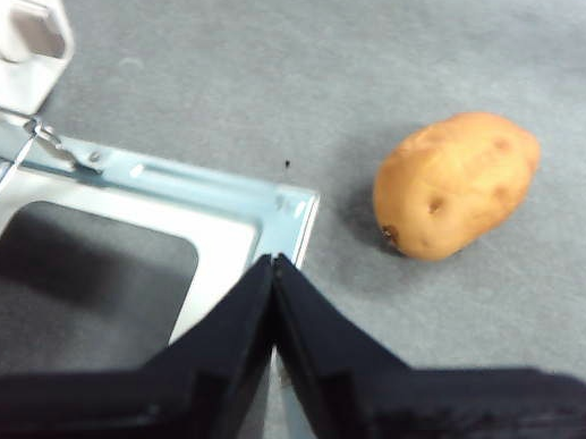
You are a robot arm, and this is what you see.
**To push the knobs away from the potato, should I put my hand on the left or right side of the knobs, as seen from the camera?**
right

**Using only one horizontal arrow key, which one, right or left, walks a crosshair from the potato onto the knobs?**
left

